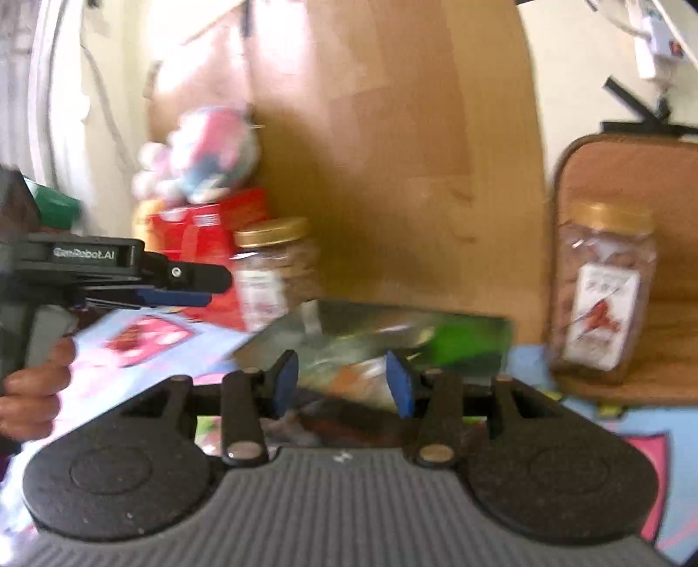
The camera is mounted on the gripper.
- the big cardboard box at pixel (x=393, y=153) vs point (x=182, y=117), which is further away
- I'd go with point (x=182, y=117).
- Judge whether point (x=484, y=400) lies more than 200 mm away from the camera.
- No
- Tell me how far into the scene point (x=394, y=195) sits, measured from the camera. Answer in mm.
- It's 414 mm away.
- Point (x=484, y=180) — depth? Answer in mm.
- I'd estimate 346 mm.
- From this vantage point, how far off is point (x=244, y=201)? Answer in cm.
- Approximately 43.5 cm.
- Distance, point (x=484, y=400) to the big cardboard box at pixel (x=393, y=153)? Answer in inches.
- I'd say 14.4 in.
